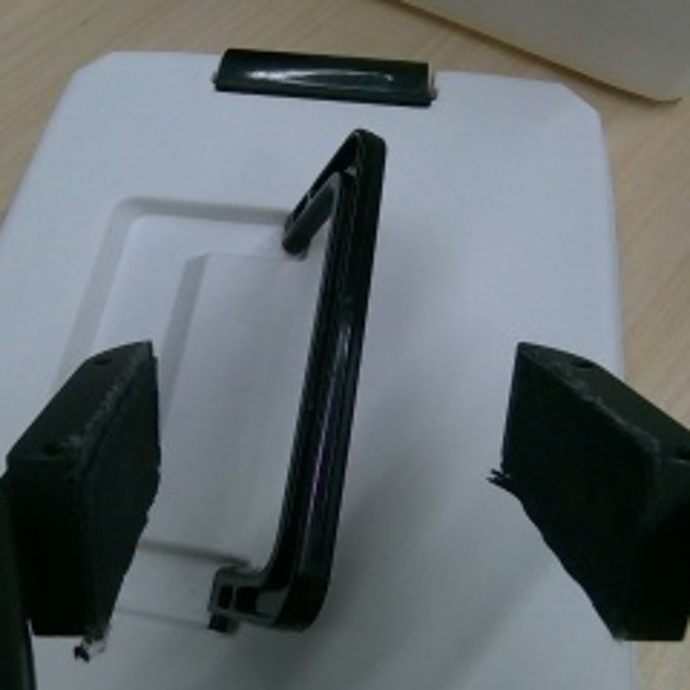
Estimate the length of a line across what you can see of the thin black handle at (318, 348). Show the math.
Real size ≈ 10.0 cm
Edge pixels: (263, 624), (362, 131)
Size in the image = √((362 − 263)² + (624 − 131)²) = 503 px
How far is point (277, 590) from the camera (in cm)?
10.6
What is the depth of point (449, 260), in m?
0.171
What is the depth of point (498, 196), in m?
0.177
